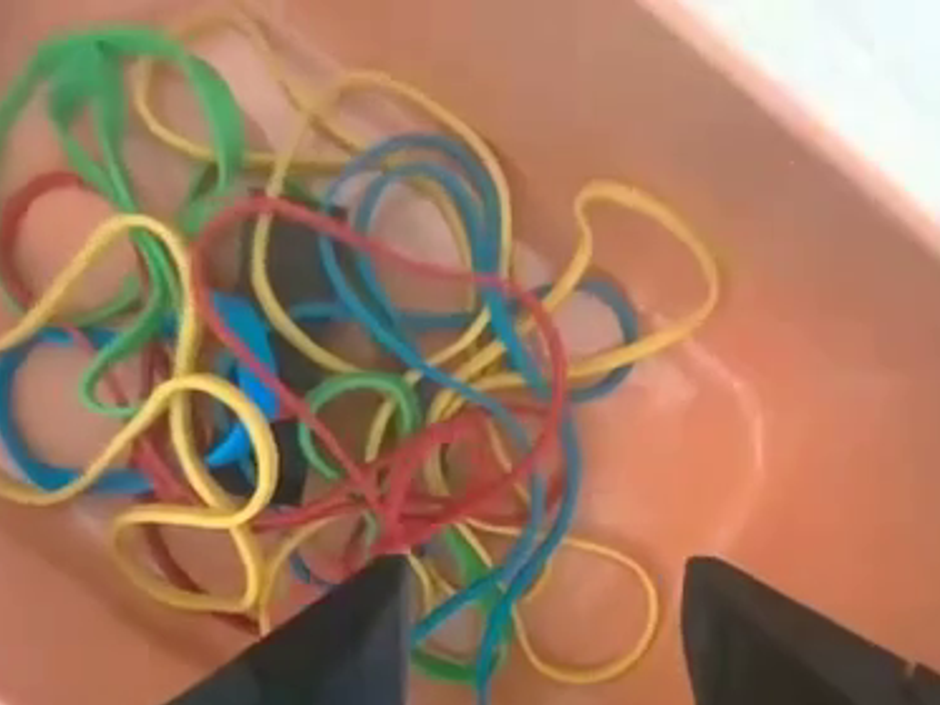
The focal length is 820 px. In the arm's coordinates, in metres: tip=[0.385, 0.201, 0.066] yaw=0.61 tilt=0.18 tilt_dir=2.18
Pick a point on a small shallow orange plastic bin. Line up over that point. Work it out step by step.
Small shallow orange plastic bin: at (900, 479)
Spot straight below the gripper: (520, 490)
Gap right in the image ~ 0.062 m
Gap up in the image ~ 0.009 m
Image right, in the arm's axes = (cos(yaw), sin(yaw)) = (cos(0.61), sin(0.61)) = (0.820, 0.573)
Image up, in the arm's axes = (-sin(yaw), cos(yaw)) = (-0.573, 0.820)
Move = gap right * image right + gap up * image up = 0.062 * (0.820, 0.573) + 0.009 * (-0.573, 0.820) = (0.046, 0.043) m
Goal = tip + move = (0.385, 0.201) + (0.046, 0.043) = (0.431, 0.244) m
Distance to move = sqrt(0.046**2 + 0.043**2) = 0.063 m
Already lined up (within 0.02 m)? 0.063 >= 0.02, so no
